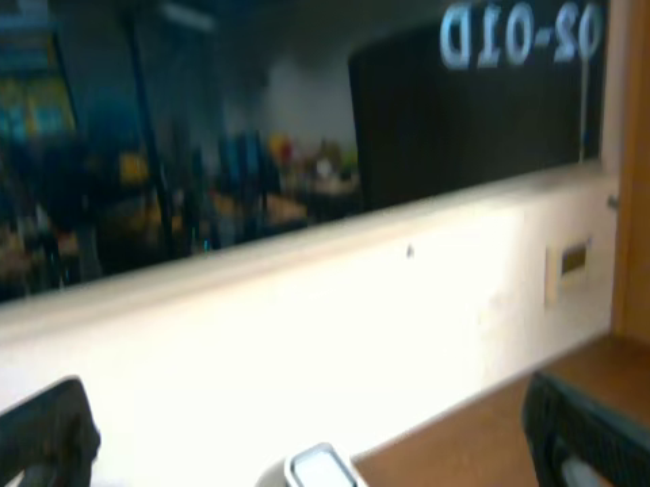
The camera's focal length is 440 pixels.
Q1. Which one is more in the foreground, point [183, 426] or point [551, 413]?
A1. point [551, 413]

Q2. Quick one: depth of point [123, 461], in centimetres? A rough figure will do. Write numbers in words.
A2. fifty-five centimetres

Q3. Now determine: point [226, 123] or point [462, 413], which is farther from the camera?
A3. point [462, 413]

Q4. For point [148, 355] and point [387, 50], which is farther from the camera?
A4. point [387, 50]

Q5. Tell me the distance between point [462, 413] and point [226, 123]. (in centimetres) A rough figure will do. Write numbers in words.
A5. sixty-six centimetres

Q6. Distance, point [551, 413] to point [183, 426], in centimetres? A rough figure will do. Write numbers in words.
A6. fifty-nine centimetres

